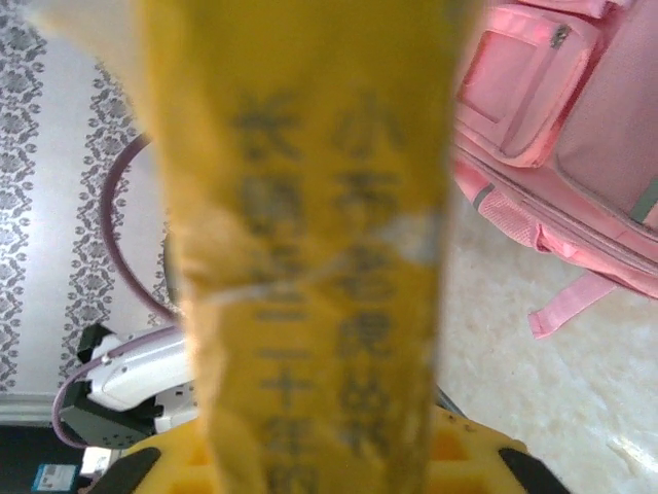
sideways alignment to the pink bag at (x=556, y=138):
right: 16.9 cm
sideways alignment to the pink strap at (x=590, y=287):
right: 23.1 cm
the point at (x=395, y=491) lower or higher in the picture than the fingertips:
lower
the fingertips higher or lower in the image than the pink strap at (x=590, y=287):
lower
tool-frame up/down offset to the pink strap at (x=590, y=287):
down: 11.0 cm
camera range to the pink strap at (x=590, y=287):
35.4 cm
